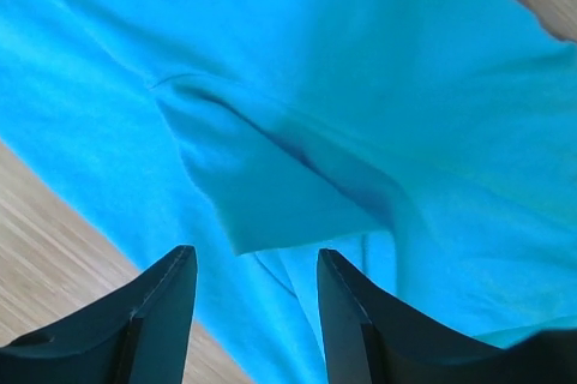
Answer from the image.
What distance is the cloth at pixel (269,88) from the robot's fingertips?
Roughly 6.8 cm

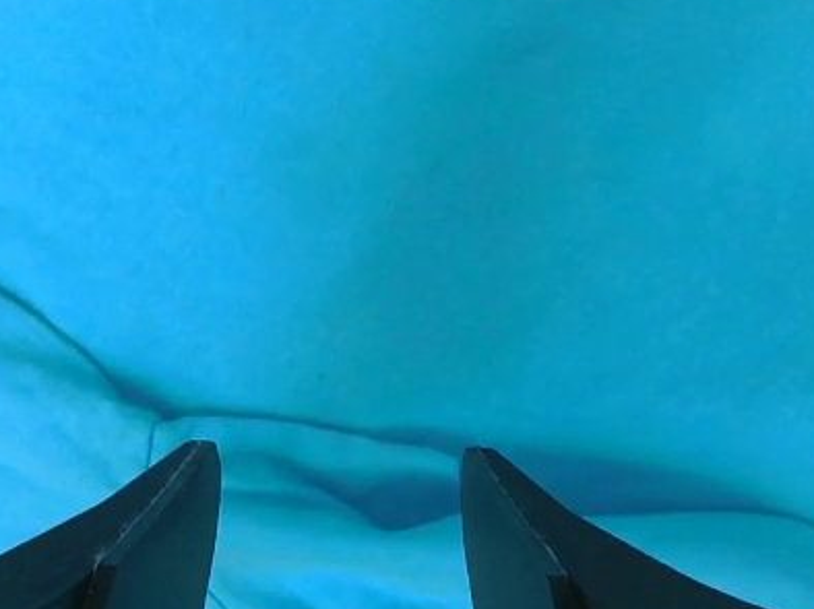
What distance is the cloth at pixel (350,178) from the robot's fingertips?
Roughly 7.9 cm

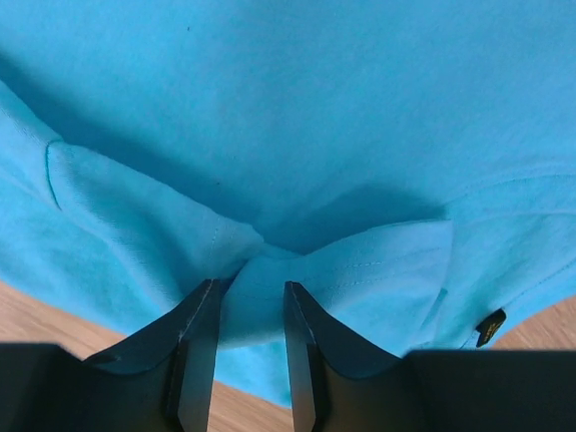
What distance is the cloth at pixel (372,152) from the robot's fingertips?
Roughly 7.1 cm

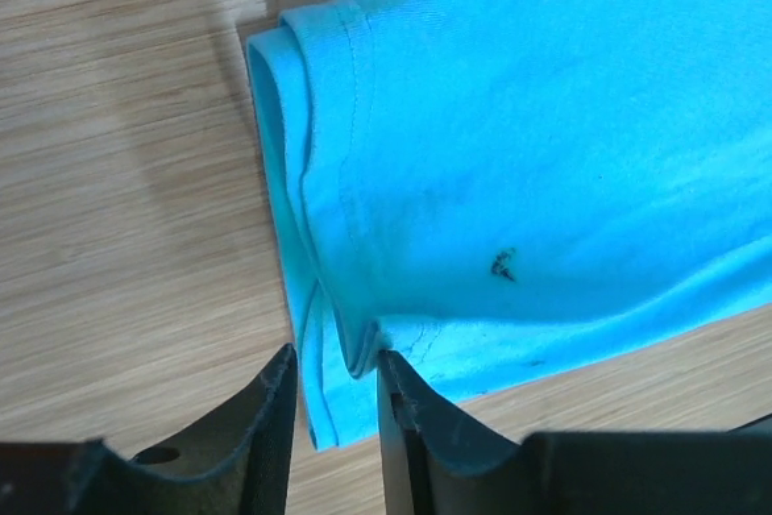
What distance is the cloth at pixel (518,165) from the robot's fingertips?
Roughly 8.9 cm

